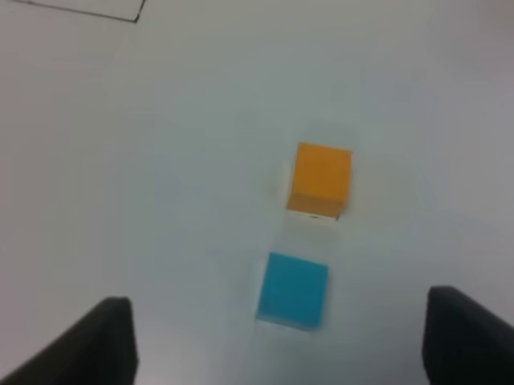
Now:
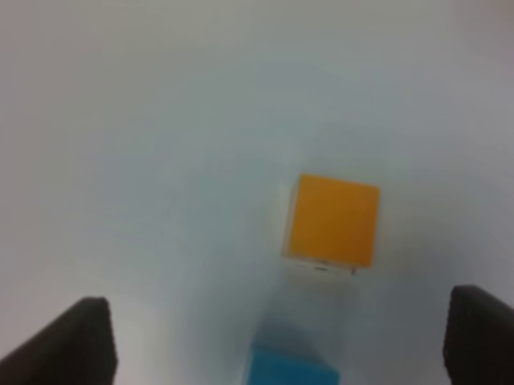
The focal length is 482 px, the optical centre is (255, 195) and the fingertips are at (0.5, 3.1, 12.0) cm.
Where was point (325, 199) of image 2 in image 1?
[315, 157]
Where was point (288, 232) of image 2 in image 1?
[290, 183]
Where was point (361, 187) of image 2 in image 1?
[339, 150]
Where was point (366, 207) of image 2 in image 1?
[343, 163]
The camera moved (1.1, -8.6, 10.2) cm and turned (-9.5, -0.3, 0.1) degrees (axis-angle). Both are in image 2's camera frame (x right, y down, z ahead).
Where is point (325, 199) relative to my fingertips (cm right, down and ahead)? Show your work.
In image 1: (315, 157)
Lens distortion: small
Without the rotation = (315, 157) rotated by (9.5, 0.3, -0.1) degrees = (319, 75)
Parallax in y = 75 - 199 = -124 px
Pixels from centre = 75 - 195 = -120 px
Depth = (focal length * move down - pixels from centre * move ahead) / parallax = (482 * (-8.6) - (-120) * 10.2) / (-124) = (-4145.2 - (-1224)) / (-124) = -2921.2 / (-124) = 23.6 cm
Right of the camera = (x - centre x) * depth / focal length = (325 - 255) * 23.6 / 482 = 3.4 cm
Down from the camera = (y - centre y) * depth / focal length = (199 - 195) * 23.6 / 482 = 0.2 cm
Offset = (right, down, depth) - fingertips = (3.4, 0.2, 23.6) - (0.5, 3.1, 12.0) = (2.9, -2.9, 11.6) cm
If I closed now, would that point be between the fingertips? no
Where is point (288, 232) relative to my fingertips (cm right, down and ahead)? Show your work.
In image 1: (290, 183)
Lens distortion: small
Without the rotation = (290, 183) rotated by (9.5, 0.3, -0.1) degrees = (293, 102)
Parallax in y = 102 - 232 = -130 px
Pixels from centre = 102 - 195 = -93 px
Depth = (focal length * move down - pixels from centre * move ahead) / parallax = (482 * (-8.6) - (-93) * 10.2) / (-130) = (-4145.2 - (-948.6)) / (-130) = -3196.6 / (-130) = 24.6 cm
Right of the camera = (x - centre x) * depth / focal length = (288 - 255) * 24.6 / 482 = 1.7 cm
Down from the camera = (y - centre y) * depth / focal length = (232 - 195) * 24.6 / 482 = 1.9 cm
Offset = (right, down, depth) - fingertips = (1.7, 1.9, 24.6) - (0.5, 3.1, 12.0) = (1.2, -1.2, 12.6) cm
If I closed now, would that point be between the fingertips? no
